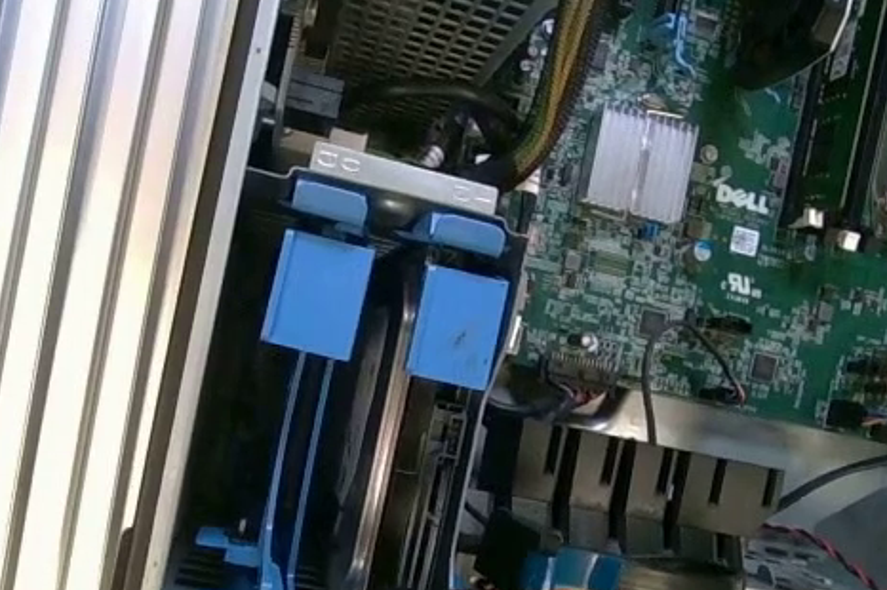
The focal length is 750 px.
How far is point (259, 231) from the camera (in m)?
0.17
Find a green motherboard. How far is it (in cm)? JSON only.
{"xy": [828, 316], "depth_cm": 34.2}
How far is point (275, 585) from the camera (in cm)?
19.7
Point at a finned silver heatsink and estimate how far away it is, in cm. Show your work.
Location: (644, 147)
Opposite edges: (632, 214), (653, 114)
Apparent span = √((653 - 632)² + (214 - 114)²) = 102 px
Real span ≈ 4.4 cm
Distance = focal length · real span / apparent span = 750 · 4.4 / 102 = 32.4 cm
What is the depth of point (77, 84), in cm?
31.2
